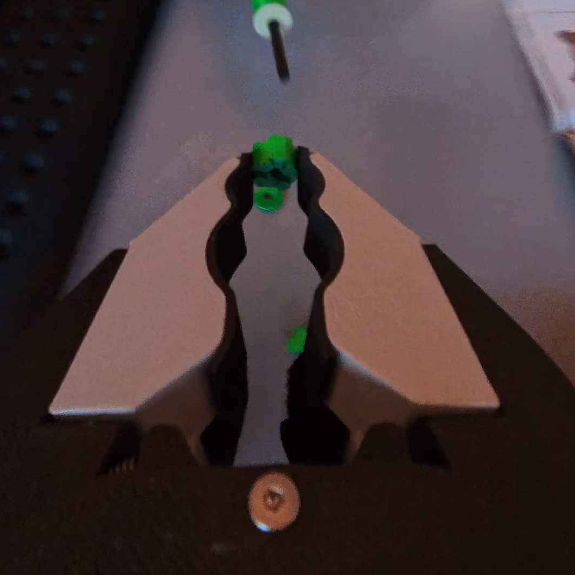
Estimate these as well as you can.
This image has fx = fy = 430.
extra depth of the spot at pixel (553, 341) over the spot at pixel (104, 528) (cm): 15.8
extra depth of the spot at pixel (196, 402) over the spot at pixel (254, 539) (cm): 2.0
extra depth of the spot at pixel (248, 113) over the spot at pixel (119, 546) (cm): 19.2
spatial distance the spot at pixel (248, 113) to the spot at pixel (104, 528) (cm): 23.2
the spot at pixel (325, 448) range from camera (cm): 20.1
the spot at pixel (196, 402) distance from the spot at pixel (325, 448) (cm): 13.9
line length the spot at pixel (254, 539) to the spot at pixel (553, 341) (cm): 20.3
